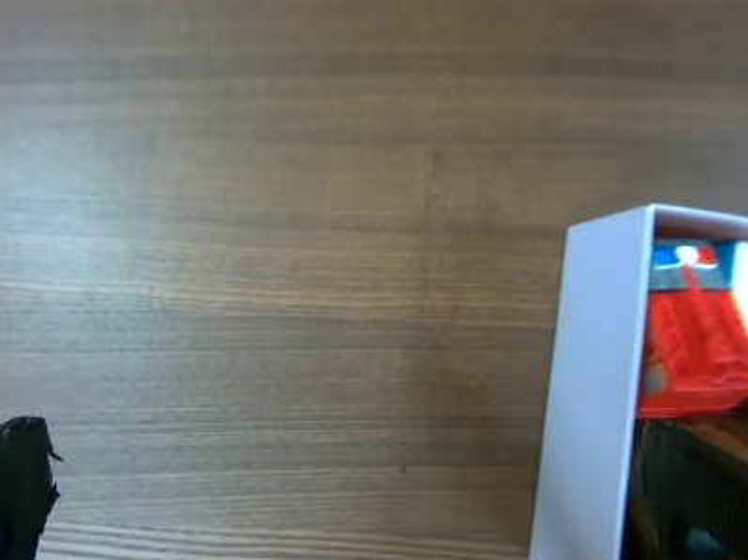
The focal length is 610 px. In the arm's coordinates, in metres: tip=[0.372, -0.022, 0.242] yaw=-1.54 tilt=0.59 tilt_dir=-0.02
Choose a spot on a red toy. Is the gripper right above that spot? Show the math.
Red toy: at (703, 371)
Spot straight below the gripper: (330, 351)
Error right in the picture ~ 0.162 m
Error up in the picture ~ -0.004 m
Picture right, in the arm's axes = (cos(yaw), sin(yaw)) = (cos(-1.54), sin(-1.54)) = (0.031, -1.000)
Picture up, in the arm's axes = (-sin(yaw), cos(yaw)) = (1.000, 0.031)
Move = error right * picture right + error up * picture up = 0.162 * (0.031, -1.000) + (-0.004) * (1.000, 0.031) = (0.001, -0.162) m
Target = tip + move = (0.372, -0.022) + (0.001, -0.162) = (0.373, -0.184) m
Distance to move = sqrt(0.001**2 + (-0.162)**2) = 0.162 m
Lined up (within 0.02 m)? 0.162 >= 0.02, so no
